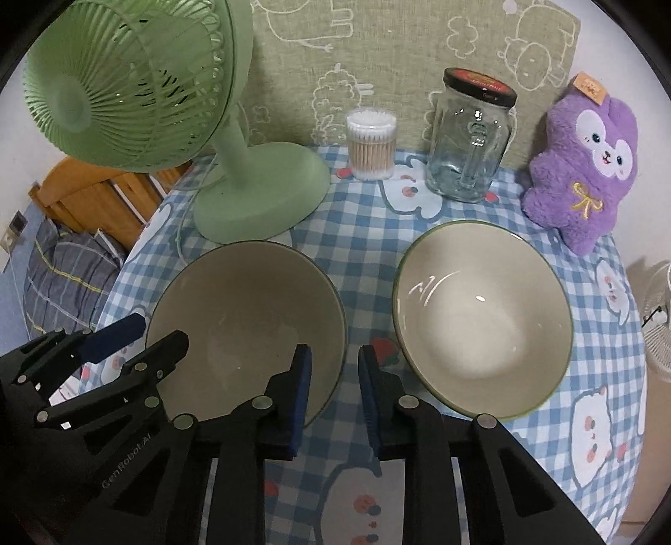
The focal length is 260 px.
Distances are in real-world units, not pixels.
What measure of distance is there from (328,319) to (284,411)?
66mm

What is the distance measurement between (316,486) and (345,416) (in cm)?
5.9

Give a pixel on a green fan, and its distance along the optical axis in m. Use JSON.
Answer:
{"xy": [260, 197], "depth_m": 0.253}

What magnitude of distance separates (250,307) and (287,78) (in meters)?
0.282

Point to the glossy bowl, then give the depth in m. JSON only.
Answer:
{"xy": [482, 319], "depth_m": 0.166}

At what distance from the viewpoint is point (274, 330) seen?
0.166 meters

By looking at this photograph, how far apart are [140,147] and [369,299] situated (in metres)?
0.207

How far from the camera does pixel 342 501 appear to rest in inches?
5.37

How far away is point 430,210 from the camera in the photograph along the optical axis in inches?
9.86

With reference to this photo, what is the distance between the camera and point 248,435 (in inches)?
2.38

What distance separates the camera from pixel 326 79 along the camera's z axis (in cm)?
23.5

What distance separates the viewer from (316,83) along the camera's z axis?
9.51 inches

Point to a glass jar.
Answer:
(470, 138)

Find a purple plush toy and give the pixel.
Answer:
(583,168)

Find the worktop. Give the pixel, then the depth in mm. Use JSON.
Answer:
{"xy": [352, 235], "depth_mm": 242}

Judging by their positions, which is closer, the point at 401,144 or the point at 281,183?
the point at 281,183

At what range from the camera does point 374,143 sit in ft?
0.767

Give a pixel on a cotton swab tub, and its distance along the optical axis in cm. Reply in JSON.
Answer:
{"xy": [371, 145], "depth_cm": 23.7}

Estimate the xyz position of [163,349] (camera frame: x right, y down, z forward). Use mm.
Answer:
(-96, 35, 120)

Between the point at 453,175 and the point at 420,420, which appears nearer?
the point at 420,420

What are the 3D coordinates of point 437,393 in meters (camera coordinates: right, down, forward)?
(0.049, 0.050, 0.108)

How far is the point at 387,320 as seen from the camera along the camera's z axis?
20.0cm
